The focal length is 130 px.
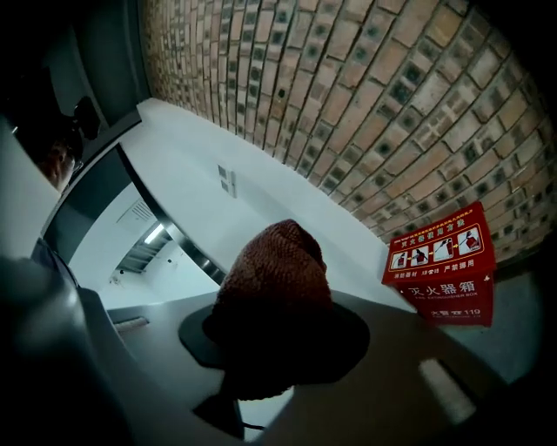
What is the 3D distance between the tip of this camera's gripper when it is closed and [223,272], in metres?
0.481

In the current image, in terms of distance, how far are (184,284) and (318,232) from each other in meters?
3.044

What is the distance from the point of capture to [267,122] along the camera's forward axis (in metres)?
0.446

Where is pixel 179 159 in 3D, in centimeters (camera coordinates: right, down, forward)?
(-60.5, -37.5, 64.9)

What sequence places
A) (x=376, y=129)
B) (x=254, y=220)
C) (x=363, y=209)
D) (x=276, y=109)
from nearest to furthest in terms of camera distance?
(x=376, y=129), (x=276, y=109), (x=363, y=209), (x=254, y=220)

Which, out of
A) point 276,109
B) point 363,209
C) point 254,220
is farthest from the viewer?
point 254,220

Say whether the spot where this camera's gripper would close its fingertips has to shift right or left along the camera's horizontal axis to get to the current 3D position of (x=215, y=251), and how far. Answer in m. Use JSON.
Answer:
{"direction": "left", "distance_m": 0.265}

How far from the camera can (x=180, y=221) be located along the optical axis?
540mm

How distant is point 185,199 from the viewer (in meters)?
0.581

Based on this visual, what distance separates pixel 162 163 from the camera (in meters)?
0.624

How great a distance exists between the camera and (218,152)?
55.3 centimetres

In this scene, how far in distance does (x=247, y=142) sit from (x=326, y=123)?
0.400 meters

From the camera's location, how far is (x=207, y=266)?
1.614 ft

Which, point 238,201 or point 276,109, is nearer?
point 276,109

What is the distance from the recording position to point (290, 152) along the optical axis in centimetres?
49.9

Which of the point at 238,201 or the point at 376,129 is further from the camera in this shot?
the point at 238,201

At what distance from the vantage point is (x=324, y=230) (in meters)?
0.488

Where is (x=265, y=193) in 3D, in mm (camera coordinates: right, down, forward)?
(-56, -112, 533)

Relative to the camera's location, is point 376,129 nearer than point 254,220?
Yes

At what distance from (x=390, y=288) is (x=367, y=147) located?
57.0 cm

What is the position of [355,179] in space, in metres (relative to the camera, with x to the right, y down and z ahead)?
(0.273, -0.146, 0.416)

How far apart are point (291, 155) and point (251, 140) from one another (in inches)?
8.71

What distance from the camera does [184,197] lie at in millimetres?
584

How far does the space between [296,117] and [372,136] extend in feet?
0.826

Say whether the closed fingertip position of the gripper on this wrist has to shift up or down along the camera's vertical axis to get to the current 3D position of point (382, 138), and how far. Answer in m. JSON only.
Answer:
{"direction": "up", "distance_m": 0.281}

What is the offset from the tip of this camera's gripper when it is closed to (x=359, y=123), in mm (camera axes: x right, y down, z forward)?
(234, -326, 174)

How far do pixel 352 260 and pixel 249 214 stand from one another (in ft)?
1.604
